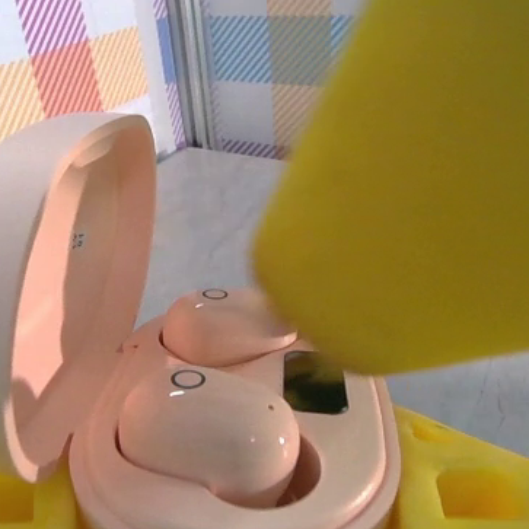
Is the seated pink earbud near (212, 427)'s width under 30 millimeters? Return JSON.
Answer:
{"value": true}
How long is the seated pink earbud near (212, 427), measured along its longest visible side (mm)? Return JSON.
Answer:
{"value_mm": 20}
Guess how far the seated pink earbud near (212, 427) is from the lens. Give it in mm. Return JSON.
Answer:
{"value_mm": 61}
